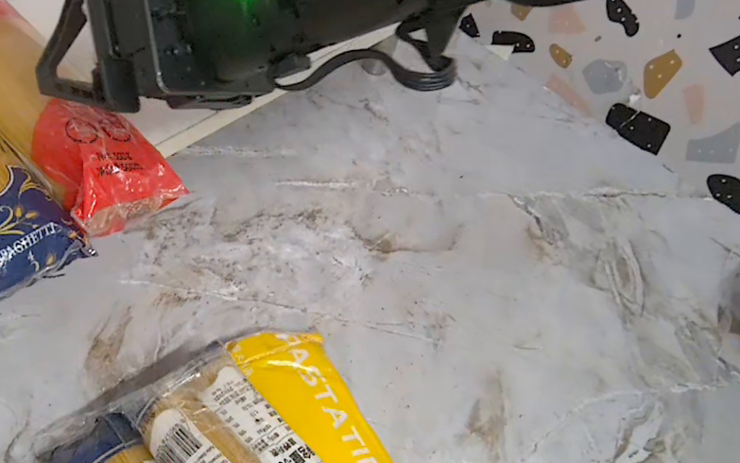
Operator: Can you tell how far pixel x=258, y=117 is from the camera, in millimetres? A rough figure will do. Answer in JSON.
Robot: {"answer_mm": 583}
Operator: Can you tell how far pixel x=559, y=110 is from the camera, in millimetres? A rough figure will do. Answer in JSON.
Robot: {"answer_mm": 695}
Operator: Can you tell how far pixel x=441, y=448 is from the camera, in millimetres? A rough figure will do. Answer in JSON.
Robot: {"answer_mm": 428}
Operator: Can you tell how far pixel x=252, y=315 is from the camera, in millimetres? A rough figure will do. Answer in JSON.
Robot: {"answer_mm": 448}
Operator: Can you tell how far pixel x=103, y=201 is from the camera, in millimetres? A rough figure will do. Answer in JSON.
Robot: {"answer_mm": 344}
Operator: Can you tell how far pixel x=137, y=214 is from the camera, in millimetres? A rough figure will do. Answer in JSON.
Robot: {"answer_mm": 367}
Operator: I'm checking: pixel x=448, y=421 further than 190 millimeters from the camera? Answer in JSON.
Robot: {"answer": true}
